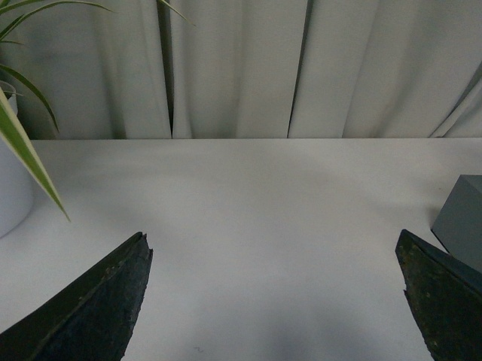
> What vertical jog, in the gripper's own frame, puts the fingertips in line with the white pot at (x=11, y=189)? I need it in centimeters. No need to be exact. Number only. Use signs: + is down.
10
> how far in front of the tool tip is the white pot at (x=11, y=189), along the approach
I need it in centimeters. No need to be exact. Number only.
20
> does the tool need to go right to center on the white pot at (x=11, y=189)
nope
